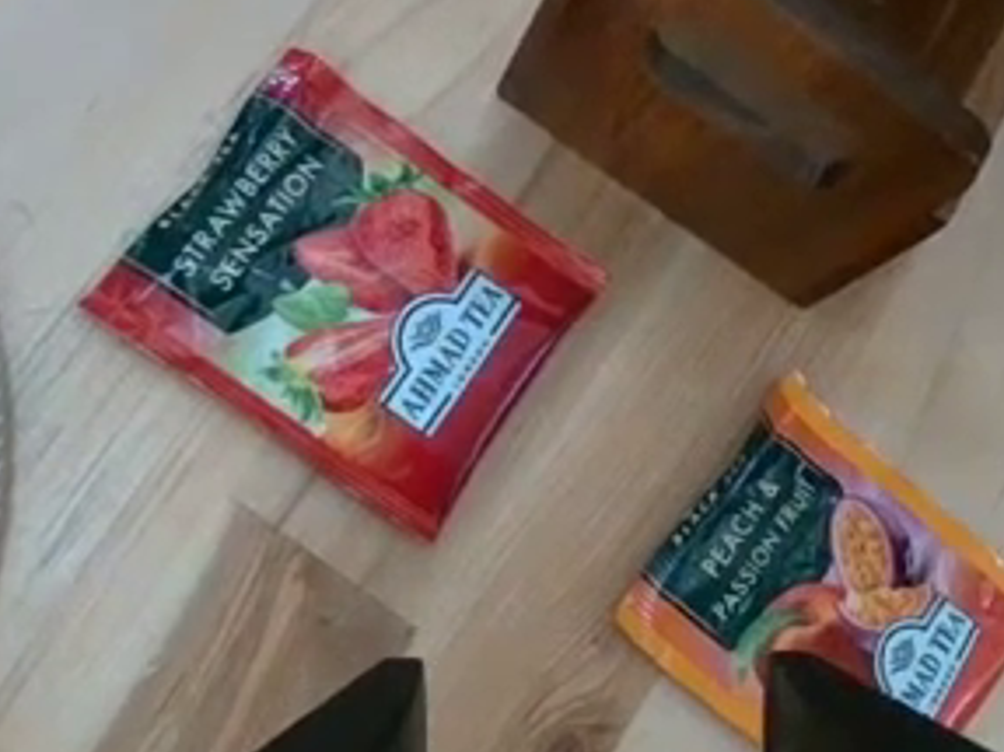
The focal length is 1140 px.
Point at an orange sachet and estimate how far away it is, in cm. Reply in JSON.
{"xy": [837, 575], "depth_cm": 22.8}
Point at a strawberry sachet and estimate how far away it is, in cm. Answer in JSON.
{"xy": [348, 288], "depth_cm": 21.0}
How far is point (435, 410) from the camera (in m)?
0.211
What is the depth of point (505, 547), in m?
0.216
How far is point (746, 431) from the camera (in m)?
0.231
